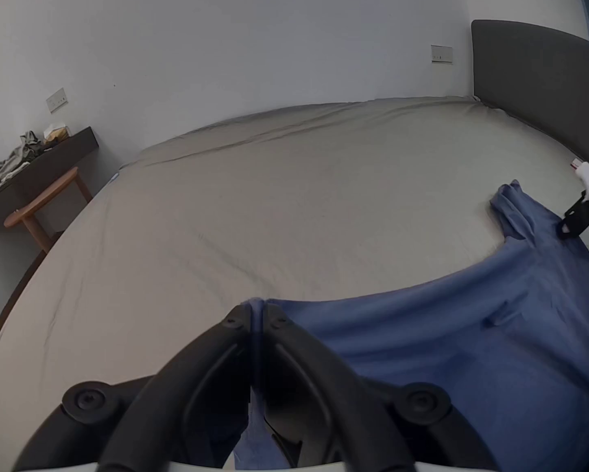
Q: Quick one: depth of the surface at (340, 246) (m)? Reply in plain English.
A: Looks like 0.353 metres.
Q: In terms of depth, which comes first from the camera: the surface at (250, 264) or the surface at (231, 25)? Reply in plain English.
A: The surface at (250, 264), it seems.
Q: Depth reading at the surface at (75, 277) (m)? Reply in plain English.
A: Depth: 0.343 metres.
Q: camera to the surface at (327, 221) distance pls
Give it in m. Reply in plain English.
A: 0.398 metres.
Q: Less than 0.1 metres between the lens and the surface at (215, 378)?
A: Yes.
